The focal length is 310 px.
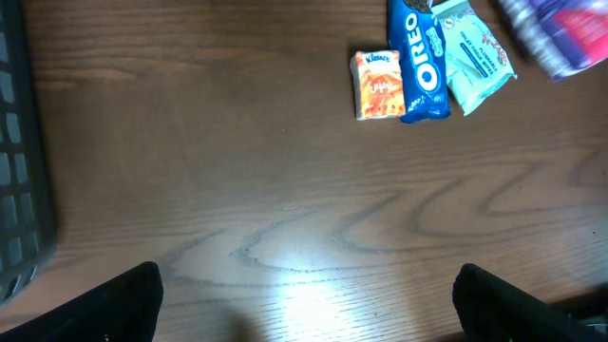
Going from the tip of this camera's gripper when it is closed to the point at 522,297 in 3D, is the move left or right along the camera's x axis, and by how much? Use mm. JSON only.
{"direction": "right", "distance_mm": 50}

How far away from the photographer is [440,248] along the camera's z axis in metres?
0.390

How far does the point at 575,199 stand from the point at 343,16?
0.393 metres

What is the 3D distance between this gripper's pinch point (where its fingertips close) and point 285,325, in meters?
0.312

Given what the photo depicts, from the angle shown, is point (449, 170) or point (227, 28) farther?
point (449, 170)

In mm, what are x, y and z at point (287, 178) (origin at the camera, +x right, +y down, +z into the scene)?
(-22, 7, 361)

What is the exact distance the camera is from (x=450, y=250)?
1.287 feet

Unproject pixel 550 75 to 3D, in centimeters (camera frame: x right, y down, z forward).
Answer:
(28.9, -11.4, 36.0)

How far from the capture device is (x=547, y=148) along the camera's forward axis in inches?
15.93

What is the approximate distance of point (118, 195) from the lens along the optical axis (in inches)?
13.27

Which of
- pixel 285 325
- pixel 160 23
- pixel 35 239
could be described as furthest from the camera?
pixel 285 325

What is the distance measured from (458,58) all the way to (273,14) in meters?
0.217

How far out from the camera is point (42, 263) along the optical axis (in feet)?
0.992

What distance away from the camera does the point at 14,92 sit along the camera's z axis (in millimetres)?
282

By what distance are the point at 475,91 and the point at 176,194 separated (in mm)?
358

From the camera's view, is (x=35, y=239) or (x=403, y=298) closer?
(x=35, y=239)

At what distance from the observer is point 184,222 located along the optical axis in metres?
0.347

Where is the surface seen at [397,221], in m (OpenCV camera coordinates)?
(0.113, 0.062, 0.381)

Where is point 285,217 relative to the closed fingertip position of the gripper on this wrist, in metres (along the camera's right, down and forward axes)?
(-0.023, 0.019, 0.267)

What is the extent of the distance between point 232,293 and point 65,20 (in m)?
0.347

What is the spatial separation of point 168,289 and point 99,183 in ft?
0.459

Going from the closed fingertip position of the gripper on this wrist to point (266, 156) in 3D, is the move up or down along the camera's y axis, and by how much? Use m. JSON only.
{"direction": "up", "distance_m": 0.052}

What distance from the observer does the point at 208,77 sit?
34.4cm

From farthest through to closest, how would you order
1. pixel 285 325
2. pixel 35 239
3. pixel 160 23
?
pixel 285 325 > pixel 160 23 > pixel 35 239

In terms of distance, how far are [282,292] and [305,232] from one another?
7.6 centimetres

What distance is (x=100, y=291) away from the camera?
7.2 centimetres

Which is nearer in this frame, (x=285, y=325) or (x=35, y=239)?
(x=35, y=239)
